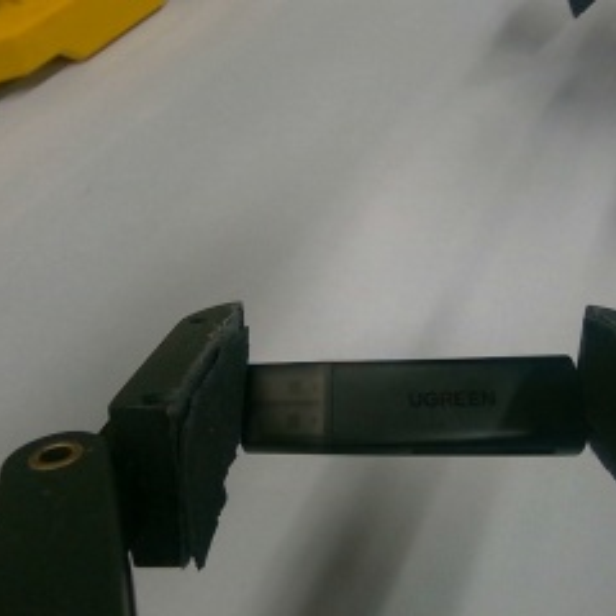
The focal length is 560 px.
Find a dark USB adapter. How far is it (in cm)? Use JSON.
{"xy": [411, 406], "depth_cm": 8.9}
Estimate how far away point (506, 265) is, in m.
0.19
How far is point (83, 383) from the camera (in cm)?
15.2
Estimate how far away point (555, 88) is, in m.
0.25
